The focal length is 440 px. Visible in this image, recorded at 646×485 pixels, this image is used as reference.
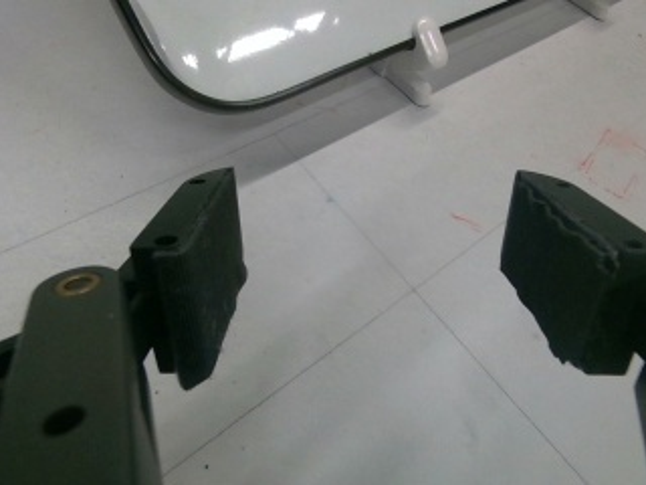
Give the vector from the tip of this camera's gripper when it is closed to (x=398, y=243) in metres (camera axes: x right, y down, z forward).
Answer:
(0.020, 0.005, 0.068)

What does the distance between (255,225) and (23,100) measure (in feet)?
0.396

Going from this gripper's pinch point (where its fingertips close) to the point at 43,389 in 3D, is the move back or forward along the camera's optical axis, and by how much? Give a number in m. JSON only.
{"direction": "back", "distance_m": 0.050}

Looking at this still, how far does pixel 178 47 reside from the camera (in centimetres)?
14.9

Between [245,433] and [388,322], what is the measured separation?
6.0 cm

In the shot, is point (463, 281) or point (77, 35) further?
point (77, 35)

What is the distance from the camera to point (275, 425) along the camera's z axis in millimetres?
136

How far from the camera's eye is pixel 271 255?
0.167 m

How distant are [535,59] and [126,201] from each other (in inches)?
9.28

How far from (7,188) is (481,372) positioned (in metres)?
0.190

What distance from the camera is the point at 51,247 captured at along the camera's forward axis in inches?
6.35

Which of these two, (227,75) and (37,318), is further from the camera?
(227,75)

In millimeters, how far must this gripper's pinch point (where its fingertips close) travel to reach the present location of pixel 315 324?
59

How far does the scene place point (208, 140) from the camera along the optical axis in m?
0.195

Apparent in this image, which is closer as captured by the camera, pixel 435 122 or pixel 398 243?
pixel 398 243

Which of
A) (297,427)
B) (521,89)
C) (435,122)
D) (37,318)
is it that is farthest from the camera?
(521,89)

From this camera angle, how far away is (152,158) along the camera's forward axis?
0.615 feet

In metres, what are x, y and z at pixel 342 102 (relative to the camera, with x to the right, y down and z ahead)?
(0.010, -0.069, 0.215)

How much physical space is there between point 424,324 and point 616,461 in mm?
76

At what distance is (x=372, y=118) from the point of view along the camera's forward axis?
21.2cm

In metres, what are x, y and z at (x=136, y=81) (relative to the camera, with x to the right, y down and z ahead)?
(-0.087, -0.076, 0.210)

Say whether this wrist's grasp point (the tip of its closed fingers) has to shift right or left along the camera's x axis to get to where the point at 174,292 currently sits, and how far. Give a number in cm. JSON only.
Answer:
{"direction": "left", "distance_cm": 3.7}

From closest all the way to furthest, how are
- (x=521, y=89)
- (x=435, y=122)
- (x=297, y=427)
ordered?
(x=297, y=427), (x=435, y=122), (x=521, y=89)

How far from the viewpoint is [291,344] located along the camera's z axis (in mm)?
150

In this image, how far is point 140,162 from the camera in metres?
0.186

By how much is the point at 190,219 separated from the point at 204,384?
7.4cm

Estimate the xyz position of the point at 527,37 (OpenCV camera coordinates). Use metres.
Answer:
(0.126, -0.126, 0.262)
